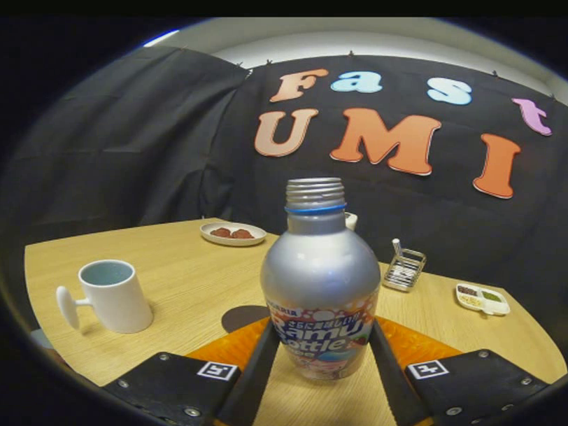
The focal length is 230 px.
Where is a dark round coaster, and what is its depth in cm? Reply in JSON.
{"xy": [238, 317], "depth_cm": 28.7}
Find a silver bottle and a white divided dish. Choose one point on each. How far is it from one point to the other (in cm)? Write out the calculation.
Silver bottle: pixel (320, 273), depth ≈ 9.8 cm
White divided dish: pixel (482, 299), depth ≈ 47.1 cm
Offset in the image plane ≈ 46.1 cm
Depth offset = 47.1 - 9.8 = 37.3 cm
Total distance = √(offset in the image plane² + depth offset²) = √(46.1² + 37.3²) = 59.3 cm
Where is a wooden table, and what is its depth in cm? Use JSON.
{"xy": [186, 288], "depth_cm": 33.0}
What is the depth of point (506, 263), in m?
0.623
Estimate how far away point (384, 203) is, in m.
0.782
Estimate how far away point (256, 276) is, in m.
0.454
